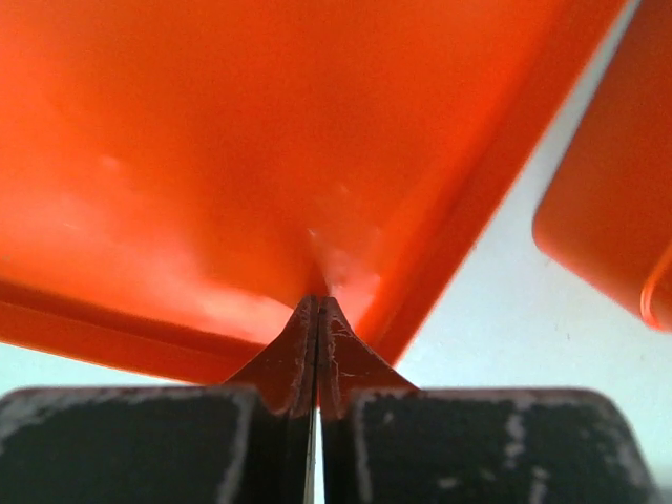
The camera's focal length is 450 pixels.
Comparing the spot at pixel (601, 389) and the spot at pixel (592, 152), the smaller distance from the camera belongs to the spot at pixel (592, 152).
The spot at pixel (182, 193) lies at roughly 130 millimeters from the camera.
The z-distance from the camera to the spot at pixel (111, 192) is 125 millimeters.
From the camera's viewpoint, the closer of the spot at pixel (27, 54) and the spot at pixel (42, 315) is the spot at pixel (27, 54).
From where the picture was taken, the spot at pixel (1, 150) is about 114 millimeters away.
